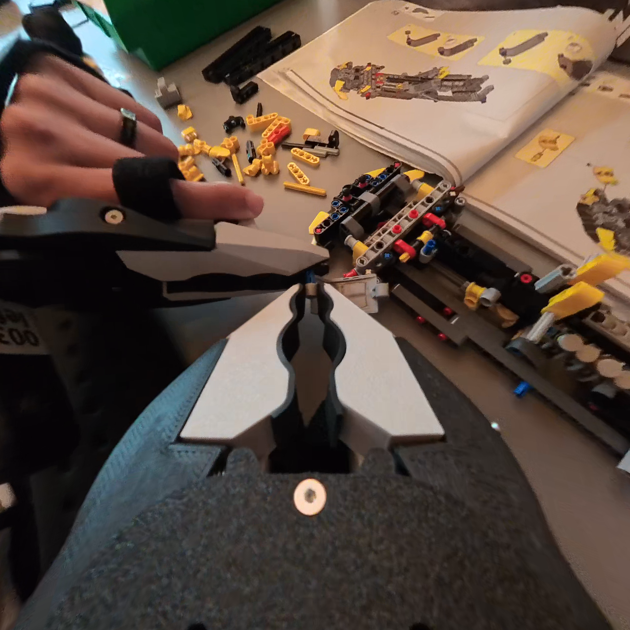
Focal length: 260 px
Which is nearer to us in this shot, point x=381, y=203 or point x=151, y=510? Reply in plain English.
Point x=151, y=510 is closer to the camera.

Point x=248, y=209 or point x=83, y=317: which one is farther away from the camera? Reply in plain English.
Point x=83, y=317, I'd say.

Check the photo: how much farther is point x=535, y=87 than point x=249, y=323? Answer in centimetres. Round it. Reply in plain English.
10 cm behind.

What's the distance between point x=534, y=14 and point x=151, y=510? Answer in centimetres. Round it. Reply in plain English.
It's about 43 cm.

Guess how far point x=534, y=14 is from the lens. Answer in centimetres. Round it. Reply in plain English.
That's 24 cm.

